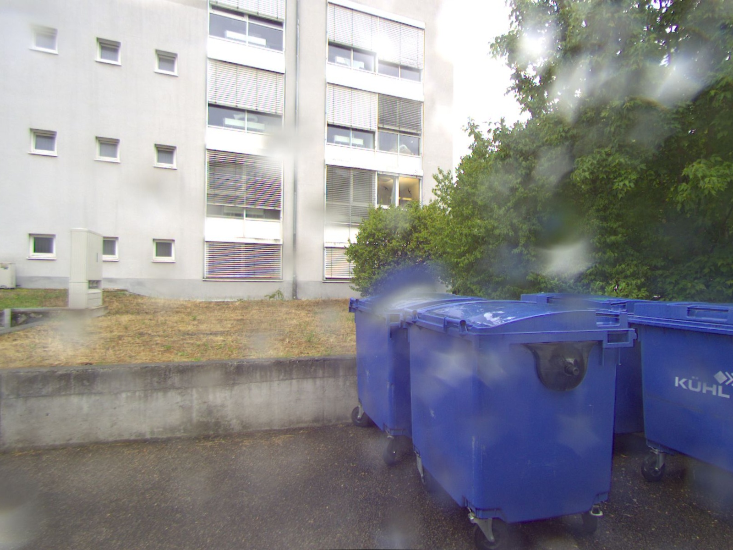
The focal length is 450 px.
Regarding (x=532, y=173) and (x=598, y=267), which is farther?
(x=532, y=173)

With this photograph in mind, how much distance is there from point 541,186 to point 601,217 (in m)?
1.09

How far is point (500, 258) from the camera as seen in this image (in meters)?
8.45

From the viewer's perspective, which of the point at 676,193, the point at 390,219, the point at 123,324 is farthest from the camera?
the point at 390,219

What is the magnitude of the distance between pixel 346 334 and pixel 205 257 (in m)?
11.0

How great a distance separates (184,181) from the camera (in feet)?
51.2

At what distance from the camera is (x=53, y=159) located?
556 inches

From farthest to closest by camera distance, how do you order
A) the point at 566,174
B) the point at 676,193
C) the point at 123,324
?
the point at 123,324 > the point at 566,174 > the point at 676,193

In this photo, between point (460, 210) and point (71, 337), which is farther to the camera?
point (460, 210)

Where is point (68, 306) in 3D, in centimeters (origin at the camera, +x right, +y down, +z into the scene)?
(-574, 59, 878)

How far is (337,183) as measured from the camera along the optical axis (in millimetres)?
22183

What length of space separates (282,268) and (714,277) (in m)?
13.3

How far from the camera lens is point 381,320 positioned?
11.5ft

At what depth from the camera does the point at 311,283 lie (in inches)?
686

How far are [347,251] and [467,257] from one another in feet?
20.6

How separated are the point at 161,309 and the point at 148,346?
5389mm

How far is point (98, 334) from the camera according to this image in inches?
241

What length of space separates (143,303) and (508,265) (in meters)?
8.48

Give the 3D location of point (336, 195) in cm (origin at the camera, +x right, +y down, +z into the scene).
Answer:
(-120, -299, 1788)

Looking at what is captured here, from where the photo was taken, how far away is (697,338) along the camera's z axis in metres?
3.00

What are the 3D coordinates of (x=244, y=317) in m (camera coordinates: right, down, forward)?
(-2.33, 0.78, 8.67)

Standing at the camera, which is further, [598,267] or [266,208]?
[266,208]

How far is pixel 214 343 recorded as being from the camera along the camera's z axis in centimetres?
557
